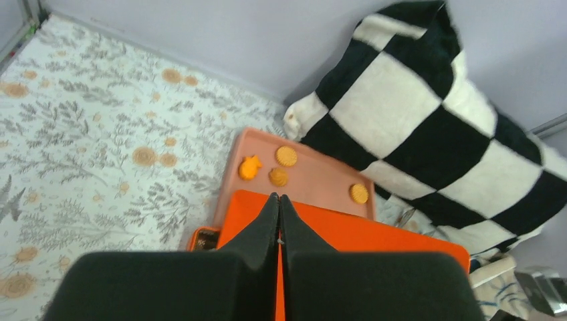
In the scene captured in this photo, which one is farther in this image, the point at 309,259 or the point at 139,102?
the point at 139,102

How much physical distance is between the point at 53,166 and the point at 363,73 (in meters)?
0.547

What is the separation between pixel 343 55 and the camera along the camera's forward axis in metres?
0.584

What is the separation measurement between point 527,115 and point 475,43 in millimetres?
315

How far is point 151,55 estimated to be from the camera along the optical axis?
0.611m

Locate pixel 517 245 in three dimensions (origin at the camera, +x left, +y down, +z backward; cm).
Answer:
(-62.7, 22.0, -76.5)

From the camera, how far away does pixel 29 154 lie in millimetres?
434

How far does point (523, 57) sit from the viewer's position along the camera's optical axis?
1.994ft

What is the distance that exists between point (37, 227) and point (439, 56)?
2.298ft

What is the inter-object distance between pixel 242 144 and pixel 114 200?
242mm

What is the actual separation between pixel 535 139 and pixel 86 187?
910 mm

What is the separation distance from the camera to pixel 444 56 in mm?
527

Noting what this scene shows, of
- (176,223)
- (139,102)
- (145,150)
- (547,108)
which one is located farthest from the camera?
(547,108)

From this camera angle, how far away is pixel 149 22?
572 mm

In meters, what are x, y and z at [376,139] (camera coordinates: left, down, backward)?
(-0.181, -0.047, -0.565)

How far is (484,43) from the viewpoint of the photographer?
58.9 cm

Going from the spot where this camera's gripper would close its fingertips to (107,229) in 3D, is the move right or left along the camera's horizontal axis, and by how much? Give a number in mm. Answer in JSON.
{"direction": "left", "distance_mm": 269}

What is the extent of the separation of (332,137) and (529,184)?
0.431 metres

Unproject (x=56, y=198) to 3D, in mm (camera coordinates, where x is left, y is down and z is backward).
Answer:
(341, 53, -424)

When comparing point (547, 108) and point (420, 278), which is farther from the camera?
point (547, 108)

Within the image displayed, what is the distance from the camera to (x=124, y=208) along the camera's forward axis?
45.9 cm

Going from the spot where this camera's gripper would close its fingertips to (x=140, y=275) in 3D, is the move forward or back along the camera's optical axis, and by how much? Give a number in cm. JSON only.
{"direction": "back", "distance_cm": 11.7}

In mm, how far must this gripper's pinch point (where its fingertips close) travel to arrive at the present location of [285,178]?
442

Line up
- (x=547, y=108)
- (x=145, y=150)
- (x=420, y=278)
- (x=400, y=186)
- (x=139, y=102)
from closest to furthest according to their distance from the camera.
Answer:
(x=420, y=278) → (x=145, y=150) → (x=139, y=102) → (x=400, y=186) → (x=547, y=108)

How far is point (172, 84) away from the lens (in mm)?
604

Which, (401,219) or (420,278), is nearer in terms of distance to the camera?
(420,278)

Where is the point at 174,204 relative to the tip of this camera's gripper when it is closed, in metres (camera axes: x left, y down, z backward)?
(0.189, 0.052, -0.348)
